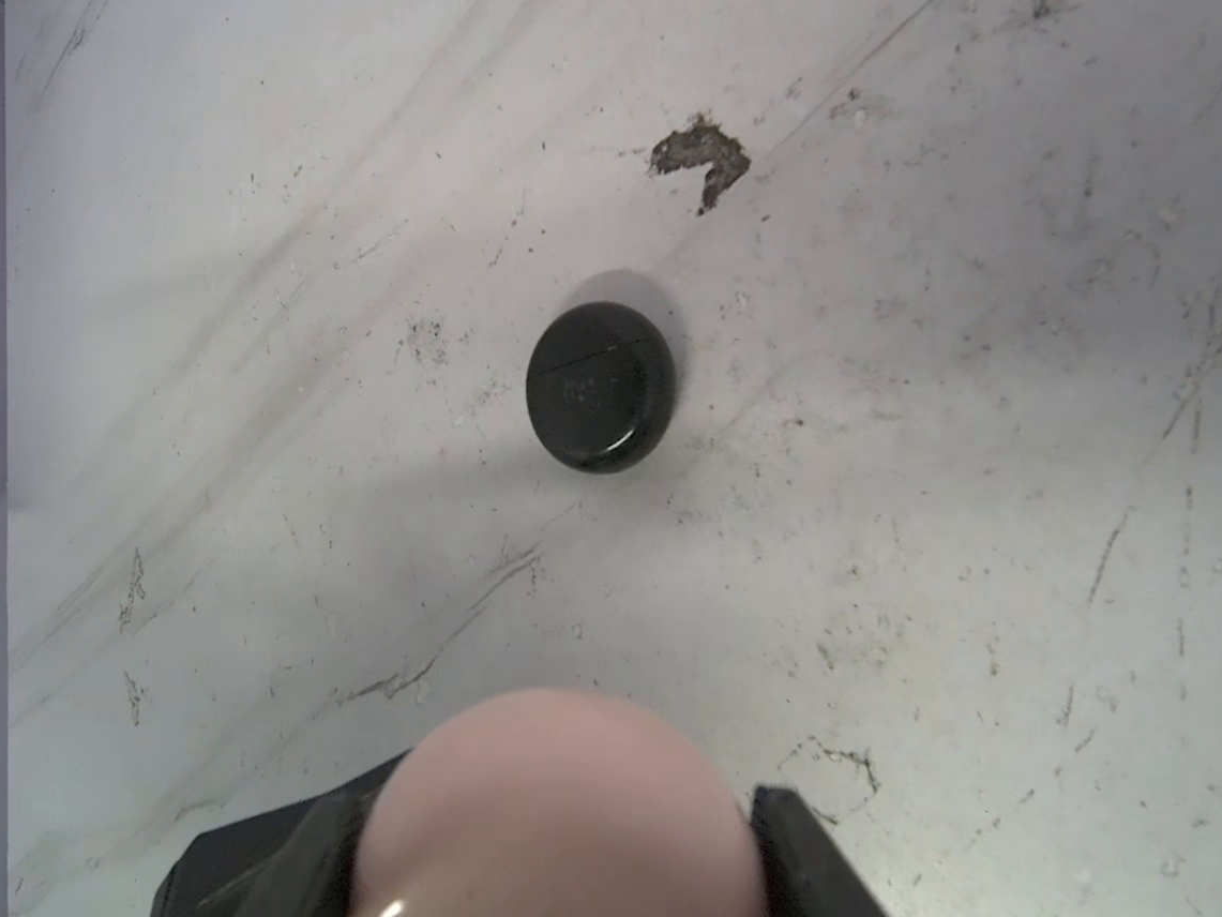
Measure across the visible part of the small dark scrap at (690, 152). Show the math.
True size ≈ 2.5 cm
Endpoints: (670, 133), (727, 188)
Apparent size = √((727 − 670)² + (188 − 133)²) = 79 px
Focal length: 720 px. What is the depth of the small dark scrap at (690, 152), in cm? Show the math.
Distance from the camera = focal length × true size / apparent size = 720 × 2.5 / 79 = 22.8 cm
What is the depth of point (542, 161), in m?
0.25
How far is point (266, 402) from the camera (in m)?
0.34
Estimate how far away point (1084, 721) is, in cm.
16.4
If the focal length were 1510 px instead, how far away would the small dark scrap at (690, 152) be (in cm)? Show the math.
Distance from the camera = focal length × true size / apparent size = 1510 × 2.5 / 79 = 47.8 cm
